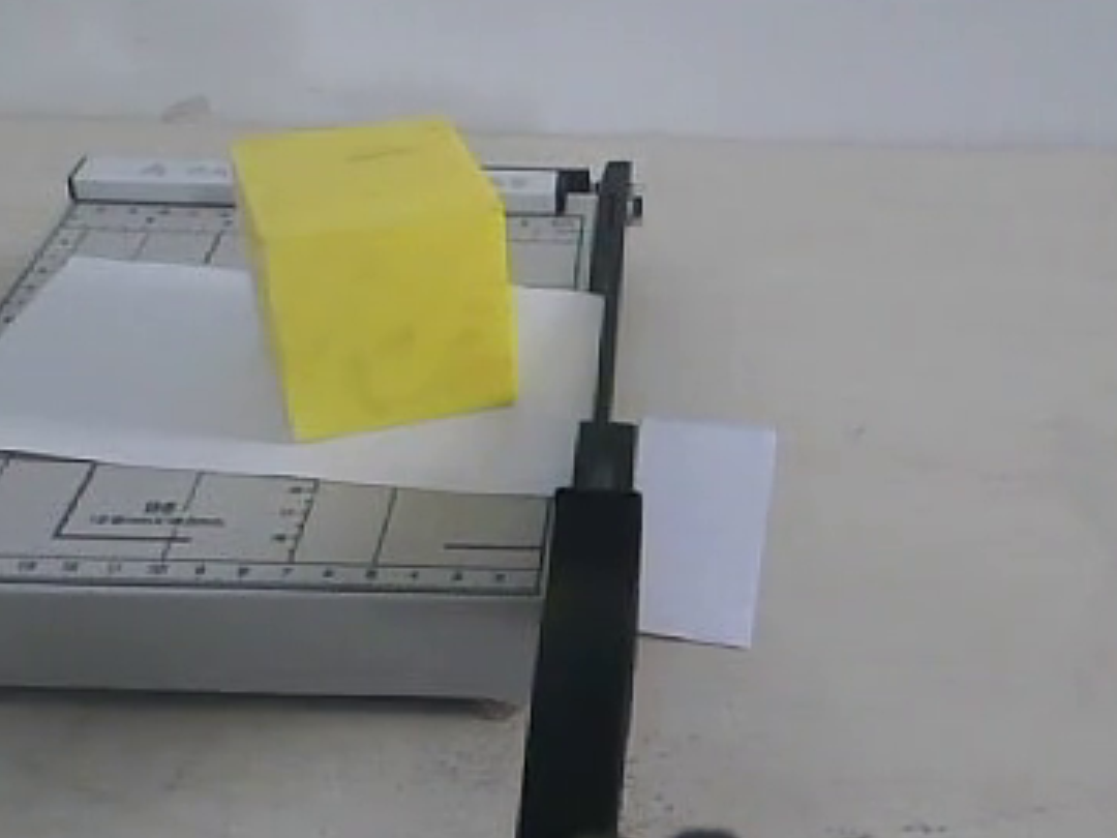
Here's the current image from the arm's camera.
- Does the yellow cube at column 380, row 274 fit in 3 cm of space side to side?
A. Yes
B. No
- B.
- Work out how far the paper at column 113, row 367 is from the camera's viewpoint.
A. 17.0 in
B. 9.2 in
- A.
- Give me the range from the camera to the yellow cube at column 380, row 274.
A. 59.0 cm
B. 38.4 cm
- B.
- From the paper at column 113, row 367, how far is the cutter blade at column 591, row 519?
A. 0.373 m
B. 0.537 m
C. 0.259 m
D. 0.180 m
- D.
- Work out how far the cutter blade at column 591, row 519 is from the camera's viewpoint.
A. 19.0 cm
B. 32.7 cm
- B.
